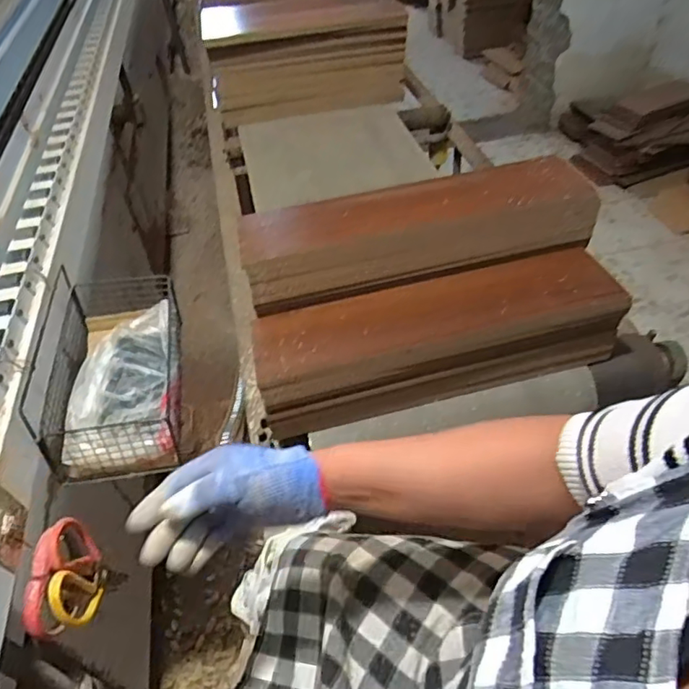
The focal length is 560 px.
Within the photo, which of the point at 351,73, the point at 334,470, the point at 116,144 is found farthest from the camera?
the point at 116,144

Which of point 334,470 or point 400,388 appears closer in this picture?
point 334,470

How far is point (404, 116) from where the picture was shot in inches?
63.26

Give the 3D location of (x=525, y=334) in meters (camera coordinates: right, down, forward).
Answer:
(0.227, -0.013, 0.703)

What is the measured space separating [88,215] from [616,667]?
1571 millimetres

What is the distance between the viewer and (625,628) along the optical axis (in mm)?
256

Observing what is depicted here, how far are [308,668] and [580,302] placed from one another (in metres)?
0.524

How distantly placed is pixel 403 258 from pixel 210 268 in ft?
5.624

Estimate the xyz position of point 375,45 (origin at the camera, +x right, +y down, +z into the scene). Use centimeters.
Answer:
(8.2, -78.4, 146.9)

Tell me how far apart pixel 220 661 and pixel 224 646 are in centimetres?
2.8

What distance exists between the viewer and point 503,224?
72.7 centimetres

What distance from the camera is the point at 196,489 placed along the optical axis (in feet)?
1.378

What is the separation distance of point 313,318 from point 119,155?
1310 mm

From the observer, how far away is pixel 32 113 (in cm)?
111.2

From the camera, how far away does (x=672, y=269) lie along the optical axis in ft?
7.073

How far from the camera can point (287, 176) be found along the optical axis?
1.336 metres

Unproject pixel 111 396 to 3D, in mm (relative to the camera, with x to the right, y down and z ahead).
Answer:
(-285, 64, 684)

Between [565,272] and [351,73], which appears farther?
[351,73]

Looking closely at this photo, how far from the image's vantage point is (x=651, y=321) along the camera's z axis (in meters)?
2.002

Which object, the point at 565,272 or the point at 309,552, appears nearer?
the point at 309,552

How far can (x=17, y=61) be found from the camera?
40.84 inches

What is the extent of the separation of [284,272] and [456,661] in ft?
1.535

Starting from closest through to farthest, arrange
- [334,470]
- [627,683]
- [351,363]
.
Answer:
[627,683] < [334,470] < [351,363]
